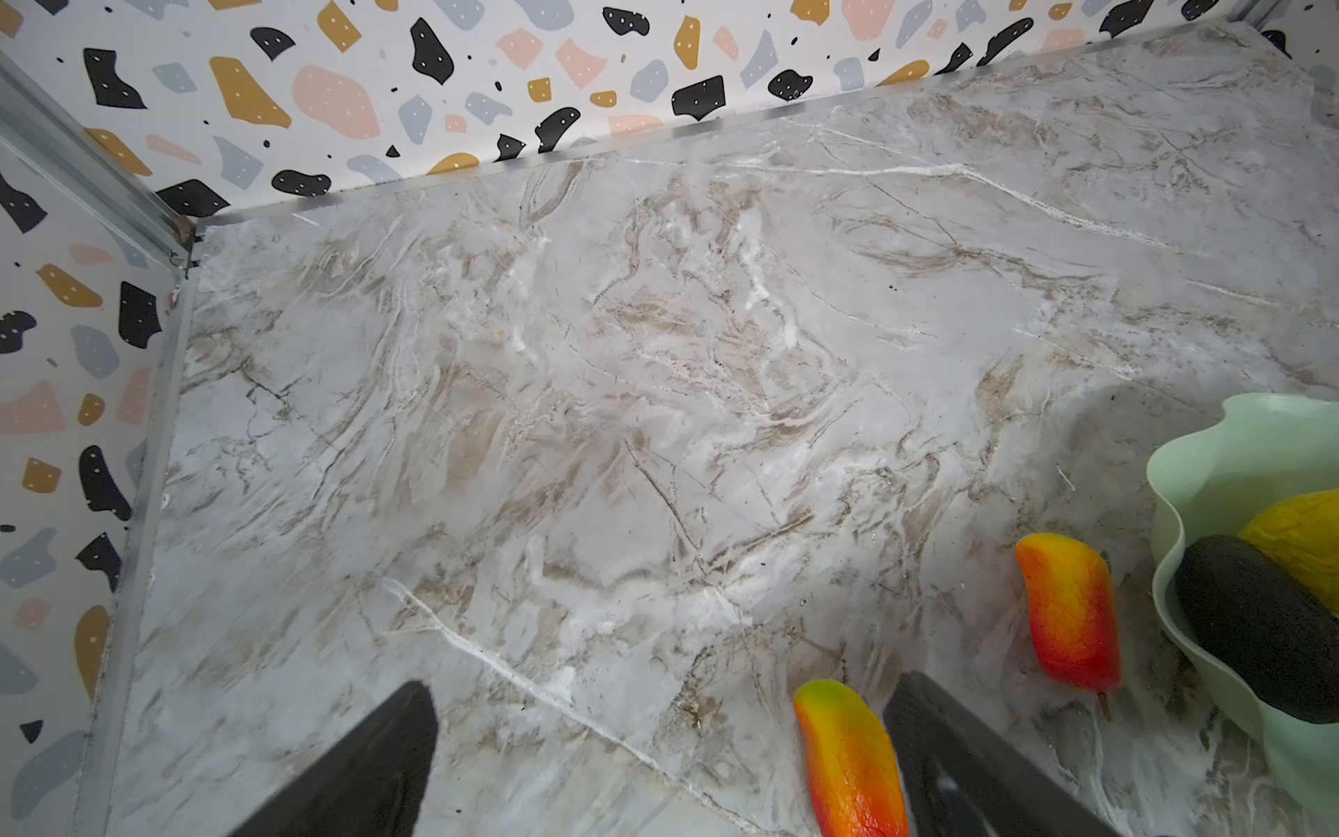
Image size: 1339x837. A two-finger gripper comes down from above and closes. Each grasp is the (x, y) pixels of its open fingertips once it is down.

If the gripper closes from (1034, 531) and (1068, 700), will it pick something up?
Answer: Yes

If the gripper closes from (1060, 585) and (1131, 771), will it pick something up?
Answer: No

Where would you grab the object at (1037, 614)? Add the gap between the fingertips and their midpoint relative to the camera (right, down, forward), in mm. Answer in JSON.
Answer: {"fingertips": [[1034, 531], [1071, 700]], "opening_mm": 90, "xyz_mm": [233, 98, 280]}

